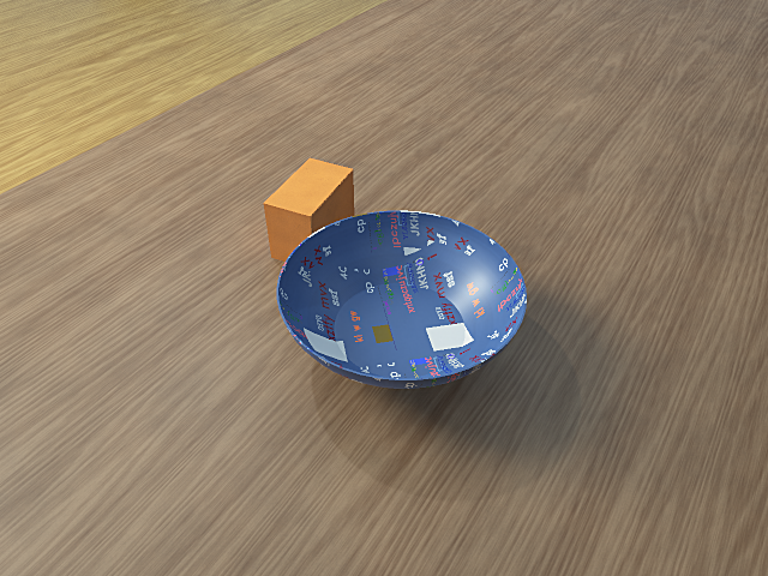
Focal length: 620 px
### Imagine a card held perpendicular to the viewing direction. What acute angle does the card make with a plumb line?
~43°

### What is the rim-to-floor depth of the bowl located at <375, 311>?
~3.7 cm

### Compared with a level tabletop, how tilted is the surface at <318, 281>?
~45°

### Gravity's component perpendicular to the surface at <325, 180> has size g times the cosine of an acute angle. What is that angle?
~0°

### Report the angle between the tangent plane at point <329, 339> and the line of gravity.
~54°

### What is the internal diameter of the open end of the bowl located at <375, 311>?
~14.2 cm

